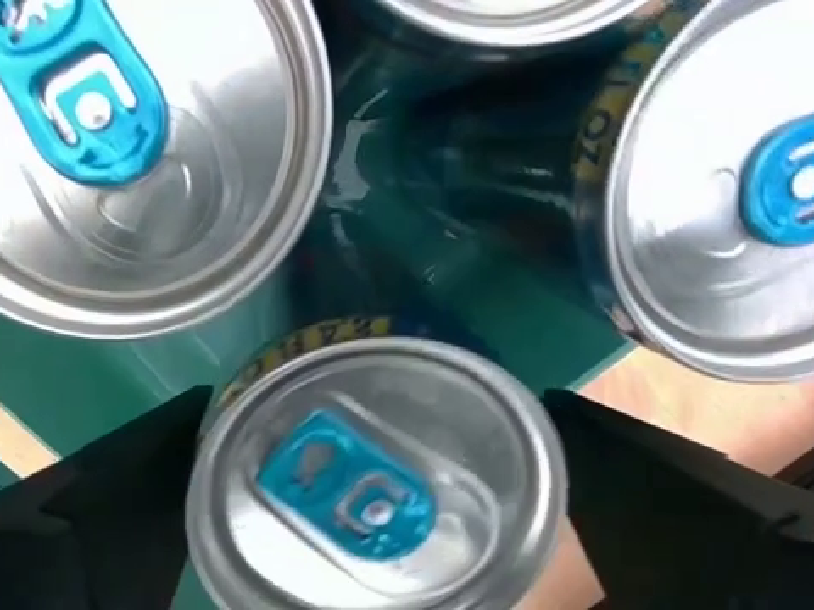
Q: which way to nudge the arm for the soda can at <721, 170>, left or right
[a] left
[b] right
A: [b]
